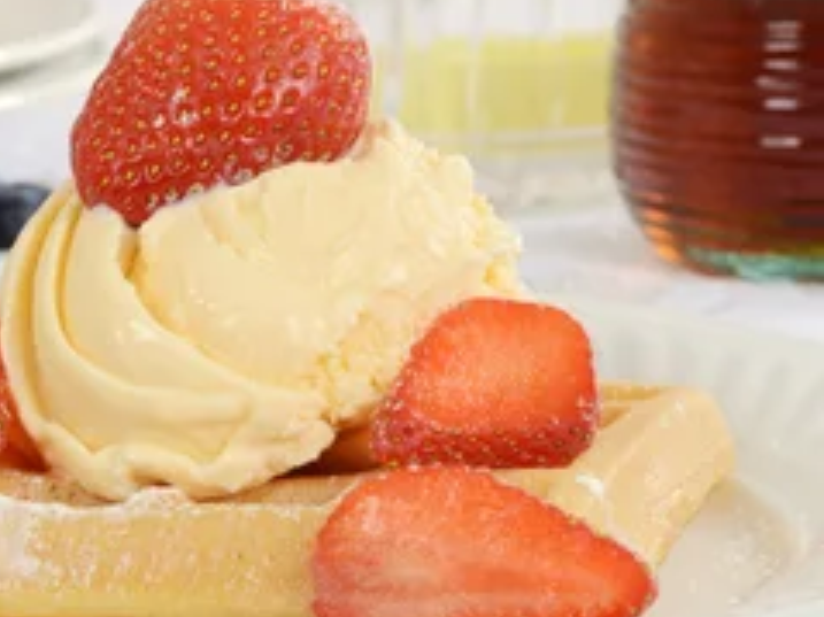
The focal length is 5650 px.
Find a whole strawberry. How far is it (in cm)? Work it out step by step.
Pixel: (218, 91)
Edges: (74, 160), (356, 29)
Apparent size = √((356 - 74)² + (160 - 29)²) = 311 px
Real size ≈ 4.2 cm
Distance from the camera = focal length · real size / apparent size = 5650 · 4.2 / 311 = 76.3 cm
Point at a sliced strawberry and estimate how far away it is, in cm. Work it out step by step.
Pixel: (463, 567)
Edges: (312, 560), (653, 580)
Apparent size = √((653 - 312)² + (580 - 560)²) = 342 px
Real size ≈ 4.1 cm
Distance from the camera = focal length · real size / apparent size = 5650 · 4.1 / 342 = 67.7 cm
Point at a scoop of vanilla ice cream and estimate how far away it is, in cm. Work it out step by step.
Pixel: (236, 315)
Edges: (15, 398), (498, 218)
Apparent size = √((498 - 15)² + (398 - 218)²) = 515 px
Real size ≈ 6.8 cm
Distance from the camera = focal length · real size / apparent size = 5650 · 6.8 / 515 = 74.6 cm
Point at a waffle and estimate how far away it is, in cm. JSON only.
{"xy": [125, 553], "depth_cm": 70.2}
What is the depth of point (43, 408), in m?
0.748
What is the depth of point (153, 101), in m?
0.757
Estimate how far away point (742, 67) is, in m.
0.963
